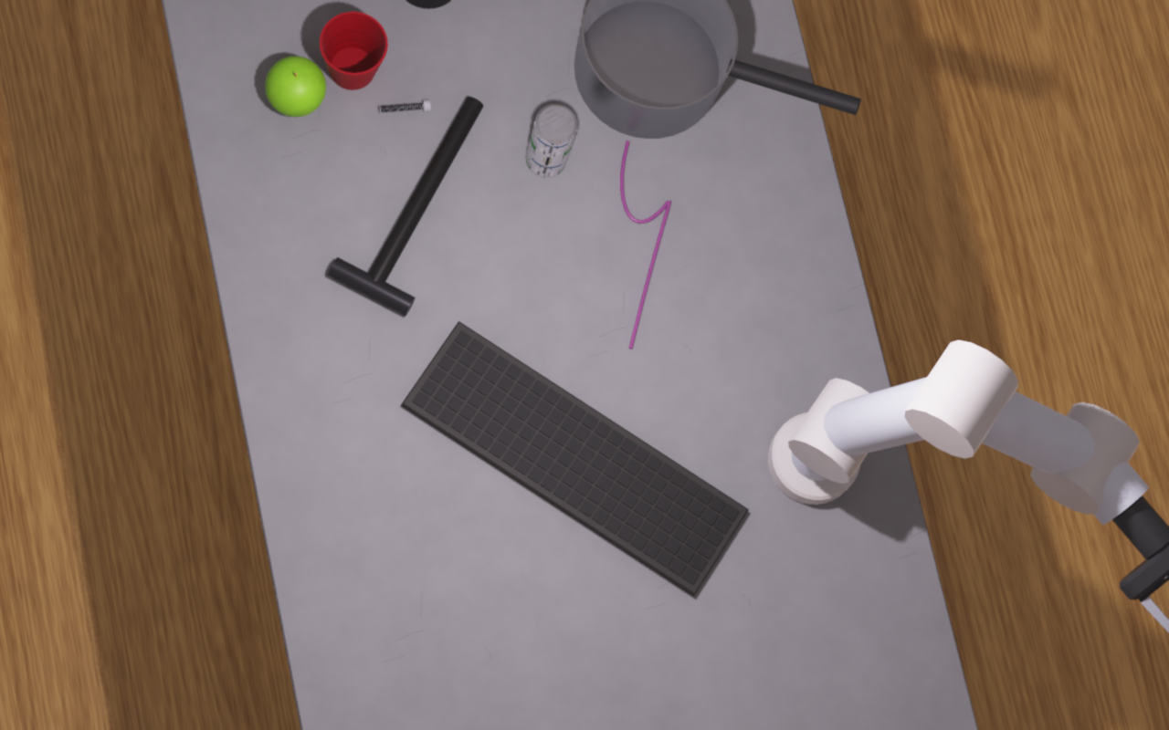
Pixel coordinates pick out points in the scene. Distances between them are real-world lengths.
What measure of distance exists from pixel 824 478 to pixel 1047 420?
443 millimetres

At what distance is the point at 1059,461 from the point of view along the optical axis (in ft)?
9.07

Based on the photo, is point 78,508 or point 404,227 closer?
point 404,227

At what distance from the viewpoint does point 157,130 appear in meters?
3.94

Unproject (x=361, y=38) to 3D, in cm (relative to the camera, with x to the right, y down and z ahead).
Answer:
(-28.6, -41.9, 321.9)

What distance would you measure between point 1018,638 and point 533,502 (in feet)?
3.59

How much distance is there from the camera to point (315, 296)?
10.351ft

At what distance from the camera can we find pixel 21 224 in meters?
3.88

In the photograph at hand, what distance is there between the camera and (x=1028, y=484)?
3953 millimetres

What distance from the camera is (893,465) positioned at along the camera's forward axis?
10.444 feet

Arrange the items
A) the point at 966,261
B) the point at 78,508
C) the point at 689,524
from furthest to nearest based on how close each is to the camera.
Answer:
the point at 966,261, the point at 78,508, the point at 689,524

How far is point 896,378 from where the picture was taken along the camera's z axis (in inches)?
156.44

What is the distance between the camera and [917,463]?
3941 millimetres

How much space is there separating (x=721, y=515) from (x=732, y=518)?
15 millimetres

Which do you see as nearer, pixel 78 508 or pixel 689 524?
pixel 689 524

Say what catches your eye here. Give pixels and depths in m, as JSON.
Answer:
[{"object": "hammer", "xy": [408, 220], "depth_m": 3.168}]

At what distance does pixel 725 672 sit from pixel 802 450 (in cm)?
30.4

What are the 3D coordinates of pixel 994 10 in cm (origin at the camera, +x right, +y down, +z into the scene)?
(67.8, -58.7, 415.7)
